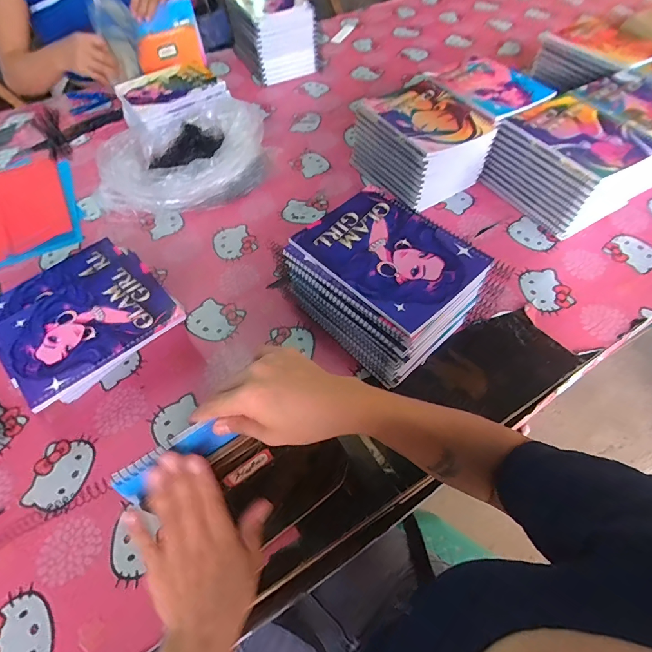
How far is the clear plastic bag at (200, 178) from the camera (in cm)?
75.9
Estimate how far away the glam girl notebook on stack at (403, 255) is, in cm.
46.0
